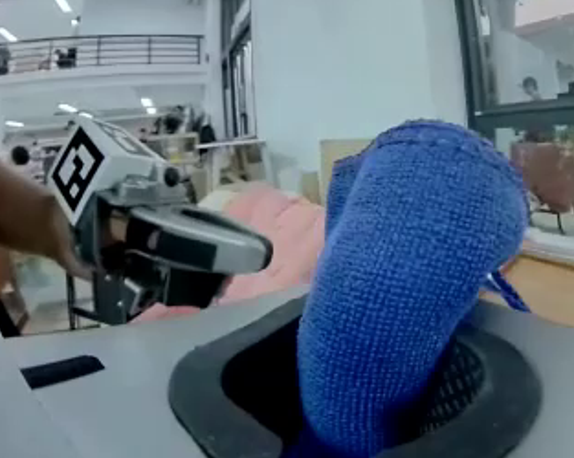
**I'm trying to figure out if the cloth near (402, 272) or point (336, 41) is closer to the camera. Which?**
The cloth near (402, 272).

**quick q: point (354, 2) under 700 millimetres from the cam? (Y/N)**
N.

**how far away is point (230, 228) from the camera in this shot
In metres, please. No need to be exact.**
0.20 metres.

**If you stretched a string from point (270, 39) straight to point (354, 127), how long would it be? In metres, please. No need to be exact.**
1.55 metres.

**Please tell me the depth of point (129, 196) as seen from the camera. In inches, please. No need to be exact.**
7 inches.

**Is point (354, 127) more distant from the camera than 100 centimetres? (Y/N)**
Y.

